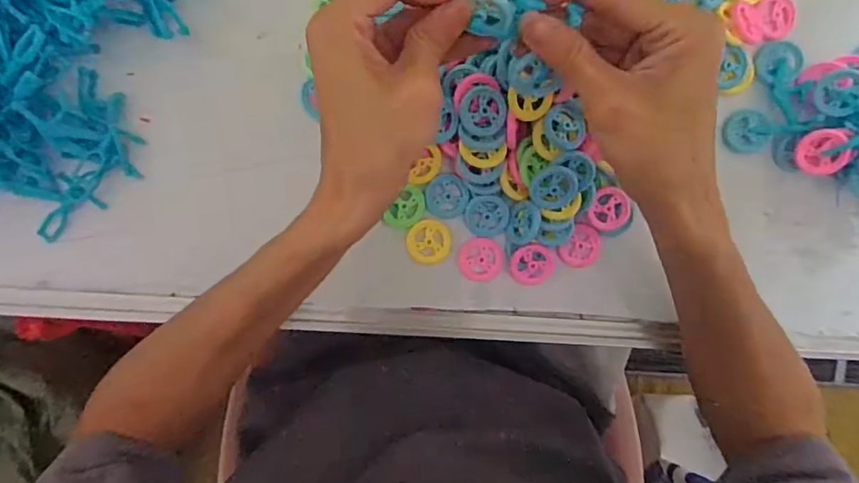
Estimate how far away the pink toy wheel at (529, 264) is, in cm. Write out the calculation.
Edge pixels: (508, 264), (555, 264)
Physical size ≈ 3.1 cm
Apparent size = 555 − 508 = 47 px
Focal length ≈ 530 px
Distance from the camera = focal length × physical size / apparent size = 530 × 3.1 / 47 = 35.0 cm
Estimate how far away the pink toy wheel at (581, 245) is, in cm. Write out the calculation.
Edge pixels: (593, 228), (566, 265)
Physical size ≈ 3.1 cm
Apparent size = √((593 − 566)² + (265 − 228)²) = 46 px
Distance from the camera = focal length × physical size / apparent size = 530 × 3.1 / 46 = 35.7 cm
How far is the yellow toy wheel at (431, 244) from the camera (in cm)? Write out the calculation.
Edge pixels: (405, 241), (452, 241)
Physical size ≈ 3.2 cm
Apparent size = 452 − 405 = 47 px
Distance from the camera = focal length × physical size / apparent size = 530 × 3.2 / 47 = 36.1 cm
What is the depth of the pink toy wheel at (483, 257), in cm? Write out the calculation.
Edge pixels: (457, 259), (503, 259)
Physical size ≈ 3.2 cm
Apparent size = 503 − 457 = 46 px
Distance from the camera = focal length × physical size / apparent size = 530 × 3.2 / 46 = 36.9 cm
